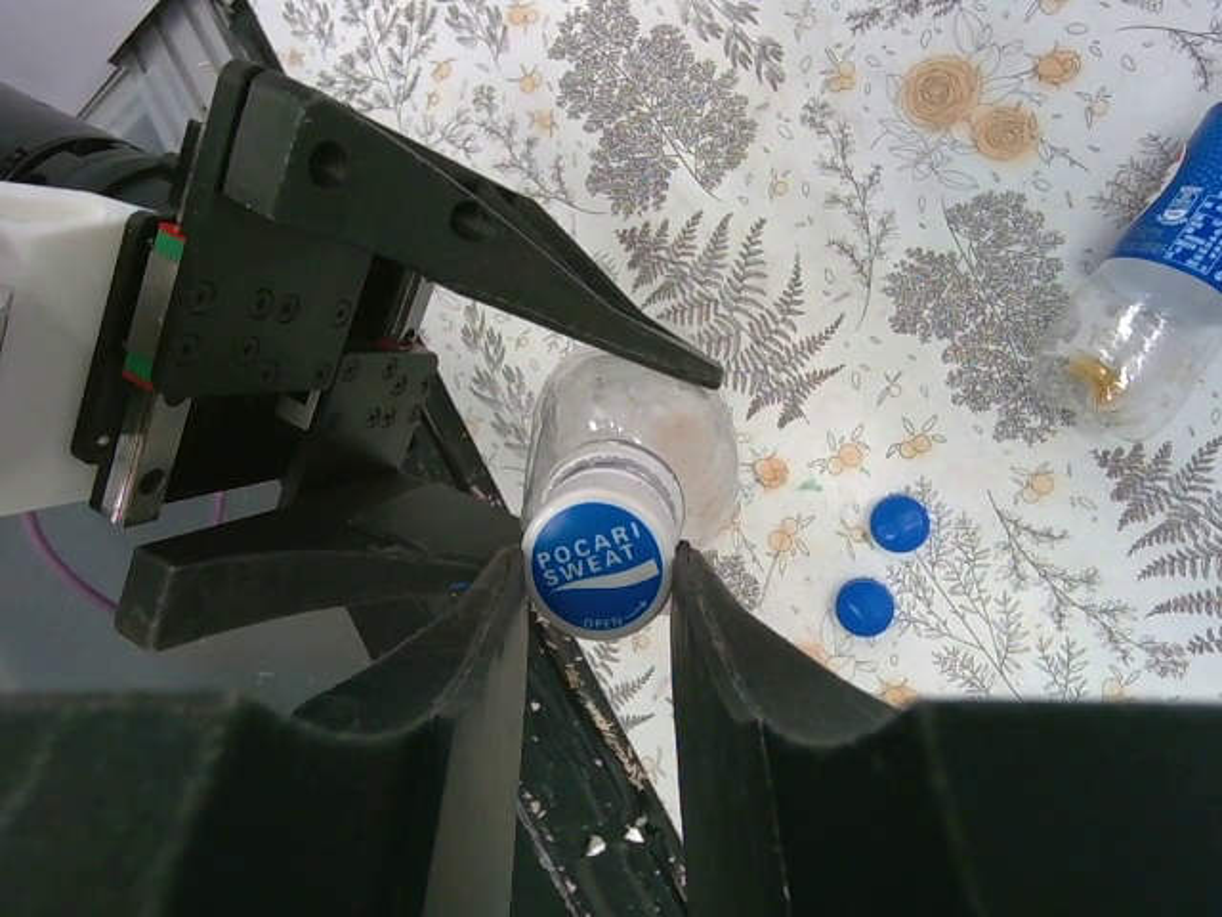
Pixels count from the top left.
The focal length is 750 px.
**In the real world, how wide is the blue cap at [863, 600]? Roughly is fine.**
3 cm.

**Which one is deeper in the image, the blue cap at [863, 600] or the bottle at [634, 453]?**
The blue cap.

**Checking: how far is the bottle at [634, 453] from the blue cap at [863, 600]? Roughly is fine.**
28 cm.

